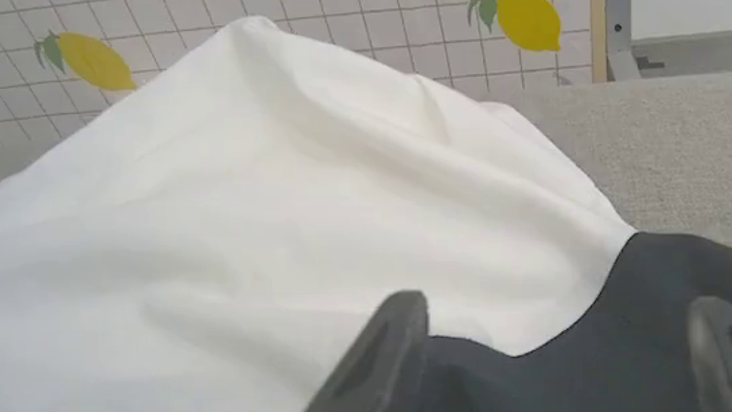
What's the range from the camera to the spot at pixel (435, 49) in inches? Use a full sentence. From the lens, the spot at pixel (435, 49) is about 36.4 inches away.
The spot at pixel (381, 97) closer than 4.9 inches to the lens? Nope.
what is distance between the spot at pixel (143, 335) and the spot at pixel (514, 407)
Report lengths in inches. Use a full sentence. As the crow flies, the spot at pixel (143, 335) to the spot at pixel (514, 407) is 5.9 inches.
please estimate depth for the spot at pixel (404, 342)
Report lengths in inches. Use a full sentence. The camera sees the spot at pixel (404, 342) at a depth of 3.6 inches.
Estimate the distance that separates the spot at pixel (381, 97) and the spot at pixel (435, 49). Report lengths in inches. Reply in plain English. Straight-line distance, the spot at pixel (381, 97) to the spot at pixel (435, 49): 25.4 inches.
Checking: how far is the spot at pixel (456, 61) from my camera right now in inches? Use a full sentence. Measured from the camera, the spot at pixel (456, 61) is 36.5 inches away.
Which one is closer up, the spot at pixel (514, 407) or the spot at pixel (731, 376)? Use a full sentence. When the spot at pixel (514, 407) and the spot at pixel (731, 376) are compared by distance to the camera, the closer is the spot at pixel (731, 376).
